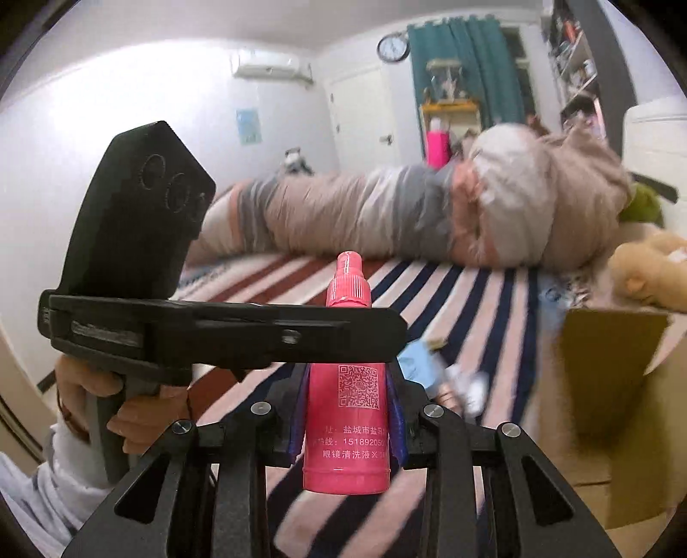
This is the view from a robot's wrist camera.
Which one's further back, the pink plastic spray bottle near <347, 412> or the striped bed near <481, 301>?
the striped bed
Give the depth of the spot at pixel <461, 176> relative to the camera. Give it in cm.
55.0 cm
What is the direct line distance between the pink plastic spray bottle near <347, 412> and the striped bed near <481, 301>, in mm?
488 mm
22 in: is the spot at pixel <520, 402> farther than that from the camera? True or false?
false
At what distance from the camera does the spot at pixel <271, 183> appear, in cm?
80.3 cm
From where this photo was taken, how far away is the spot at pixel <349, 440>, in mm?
77 mm
